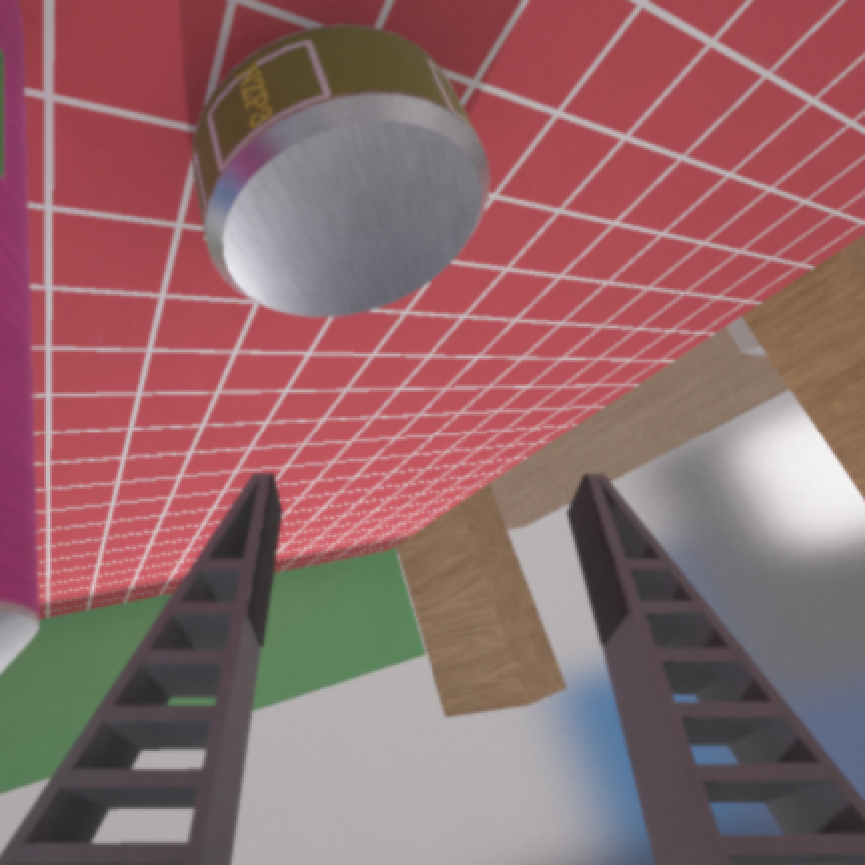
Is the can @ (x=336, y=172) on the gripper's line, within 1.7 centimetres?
no

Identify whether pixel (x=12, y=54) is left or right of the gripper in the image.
left

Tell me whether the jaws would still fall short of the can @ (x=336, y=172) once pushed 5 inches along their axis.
no

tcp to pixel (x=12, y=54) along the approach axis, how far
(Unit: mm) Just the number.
54

